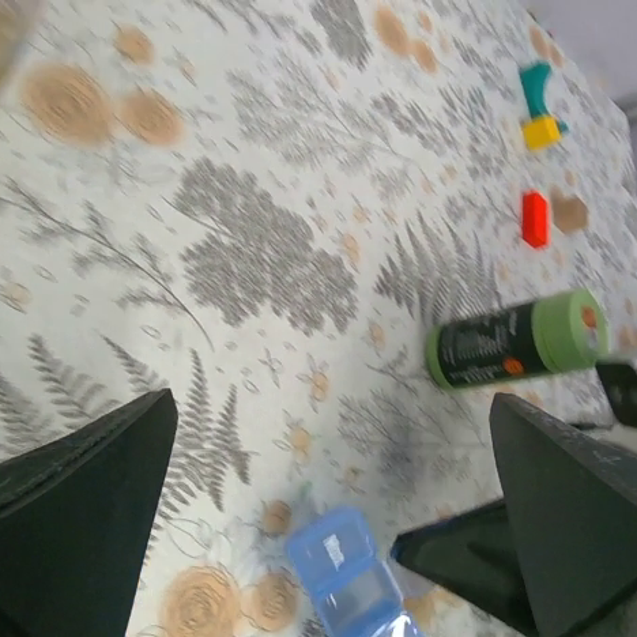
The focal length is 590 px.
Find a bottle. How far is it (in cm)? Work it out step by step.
Position in the image: (538, 339)
Opposite edges: (429, 368), (604, 323)
Size in pixels = √((604 − 429)² + (368 − 323)²) = 181 px
Physical size ≈ 11.5 cm
Distance = focal length × physical size ÷ size in pixels = 590 × 11.5 ÷ 181 = 37.5 cm
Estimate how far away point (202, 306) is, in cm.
29.4
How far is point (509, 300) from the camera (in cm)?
50.4
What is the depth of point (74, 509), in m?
0.094
